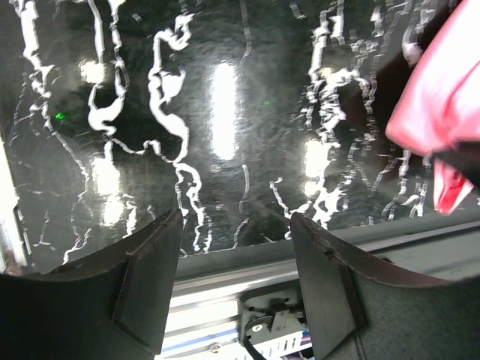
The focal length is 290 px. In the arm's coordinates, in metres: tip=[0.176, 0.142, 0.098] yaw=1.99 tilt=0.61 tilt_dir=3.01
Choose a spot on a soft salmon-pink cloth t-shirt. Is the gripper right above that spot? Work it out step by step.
Soft salmon-pink cloth t-shirt: at (436, 115)
Where the gripper would land: (199, 169)
Offset right in the image ≈ 0.208 m
Offset up in the image ≈ 0.039 m
Image right, in the arm's axes = (cos(yaw), sin(yaw)) = (cos(1.99), sin(1.99)) = (-0.407, 0.913)
Image up, in the arm's axes = (-sin(yaw), cos(yaw)) = (-0.913, -0.407)
Move = offset right * image right + offset up * image up = 0.208 * (-0.407, 0.913) + 0.039 * (-0.913, -0.407) = (-0.120, 0.174) m
New position = tip + move = (0.176, 0.142) + (-0.120, 0.174) = (0.056, 0.316) m
Length of the move = sqrt((-0.120)^2 + 0.174^2) = 0.211 m
Lined up (within 0.02 m)? 0.211 >= 0.02, so no
